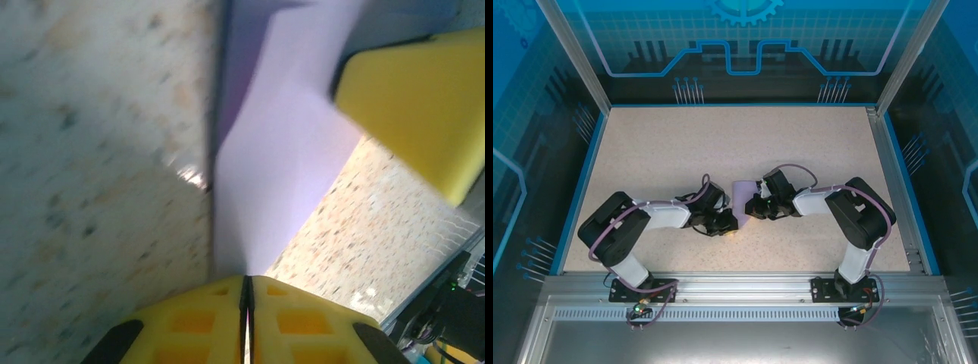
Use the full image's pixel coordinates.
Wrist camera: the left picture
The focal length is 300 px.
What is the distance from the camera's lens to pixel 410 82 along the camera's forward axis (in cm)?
6.6

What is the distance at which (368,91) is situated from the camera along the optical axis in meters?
0.073

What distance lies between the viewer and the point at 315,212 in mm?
105

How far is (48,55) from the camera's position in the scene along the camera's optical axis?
0.040 m

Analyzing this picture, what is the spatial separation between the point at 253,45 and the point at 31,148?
44 millimetres

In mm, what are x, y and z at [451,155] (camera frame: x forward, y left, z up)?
(61, -44, 6)

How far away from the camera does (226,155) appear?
68 mm

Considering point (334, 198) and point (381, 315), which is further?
point (381, 315)

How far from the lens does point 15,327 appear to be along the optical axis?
0.174 ft

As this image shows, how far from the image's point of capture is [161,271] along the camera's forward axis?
7.0cm

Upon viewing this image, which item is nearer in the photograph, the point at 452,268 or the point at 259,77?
the point at 259,77

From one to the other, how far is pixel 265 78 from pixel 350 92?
2.6 cm

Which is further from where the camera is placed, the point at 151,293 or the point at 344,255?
the point at 344,255

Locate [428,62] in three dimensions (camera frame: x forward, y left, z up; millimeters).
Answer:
(62, -40, 25)

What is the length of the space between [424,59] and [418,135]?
0.053ft

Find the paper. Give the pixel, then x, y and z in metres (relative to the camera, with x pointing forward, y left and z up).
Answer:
(280, 167), at (0.084, -0.011, 0.004)

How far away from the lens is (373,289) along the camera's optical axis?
19.5cm

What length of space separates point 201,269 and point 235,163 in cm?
3.0
